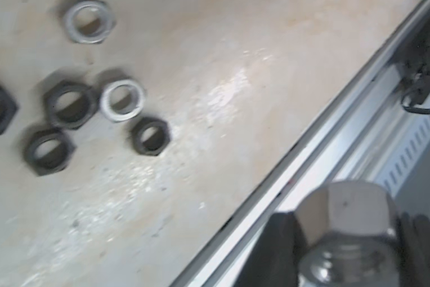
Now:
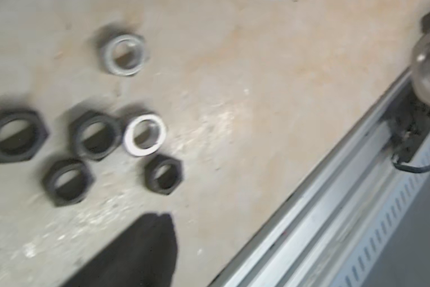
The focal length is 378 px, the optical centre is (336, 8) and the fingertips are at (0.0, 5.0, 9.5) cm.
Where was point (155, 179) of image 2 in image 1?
[142, 142]
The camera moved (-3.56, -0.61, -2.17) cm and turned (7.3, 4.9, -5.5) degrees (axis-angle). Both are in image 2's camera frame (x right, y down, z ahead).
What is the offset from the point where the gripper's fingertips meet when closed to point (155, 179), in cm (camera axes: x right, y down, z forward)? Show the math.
Match in image 1: (142, 142)
Lens distortion: small
Corrected for the turn = (142, 142) rotated by (-7.3, -4.9, 5.5) degrees = (71, 184)
Disparity in x = 71 − 155 = -84 px
Pixels from centre = 71 − 336 = -265 px
Depth = (focal length × move right − pixels from centre × move ahead) ÷ disparity = (378 × (-3.56) − (-265) × (-2.17)) ÷ (-84) = (-1345.68 − 575.05) ÷ (-84) = -1920.73 ÷ (-84) = 22.9 cm
Right of the camera ≈ -11.0 cm
Down from the camera ≈ 9.6 cm
From the fingertips = (right, down, depth) − fingertips = (-11.0, 9.6, 22.9) − (0.0, 5.0, 9.5) = (-11.0, 4.6, 13.4) cm
Would the fingertips close on that exact spot? no
